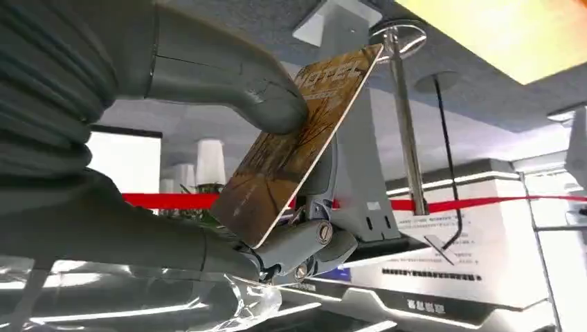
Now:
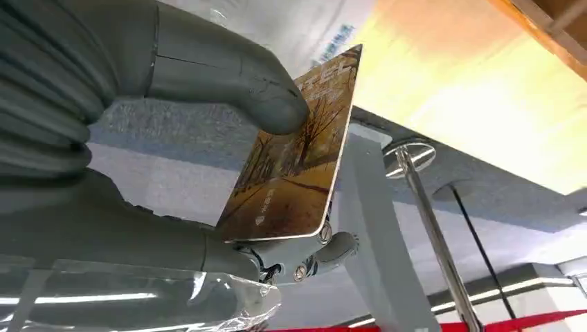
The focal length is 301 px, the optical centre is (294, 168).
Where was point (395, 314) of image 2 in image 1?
[351, 189]
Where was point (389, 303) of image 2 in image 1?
[348, 180]
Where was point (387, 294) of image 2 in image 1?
[348, 173]
